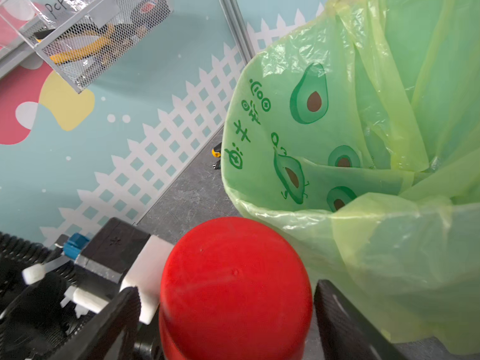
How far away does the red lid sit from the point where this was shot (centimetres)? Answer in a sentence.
The camera is 8.1 cm from the red lid.
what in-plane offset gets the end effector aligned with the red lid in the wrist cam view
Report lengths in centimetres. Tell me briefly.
0.5 cm right and 1.3 cm up.
